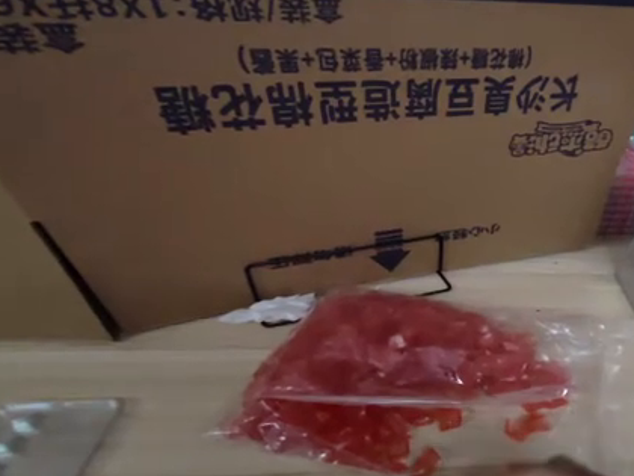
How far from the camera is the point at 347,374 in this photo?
1.506ft

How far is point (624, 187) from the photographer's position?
24.27 inches

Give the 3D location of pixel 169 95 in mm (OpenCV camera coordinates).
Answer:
(-110, -152, 435)

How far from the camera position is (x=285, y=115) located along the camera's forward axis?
1.498 feet

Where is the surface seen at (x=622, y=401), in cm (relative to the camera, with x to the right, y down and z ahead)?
(30.2, 22.4, 42.3)

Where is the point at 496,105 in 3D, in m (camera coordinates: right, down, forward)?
(0.184, -0.186, 0.472)

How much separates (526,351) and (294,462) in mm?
254

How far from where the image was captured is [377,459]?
42.3cm

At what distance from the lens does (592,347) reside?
1.549 ft

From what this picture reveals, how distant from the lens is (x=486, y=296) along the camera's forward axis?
0.57 metres

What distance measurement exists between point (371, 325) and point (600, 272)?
36.9 centimetres

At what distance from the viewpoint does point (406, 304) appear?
0.54 metres

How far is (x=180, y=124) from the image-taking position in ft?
1.49

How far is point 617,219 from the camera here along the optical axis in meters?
0.66
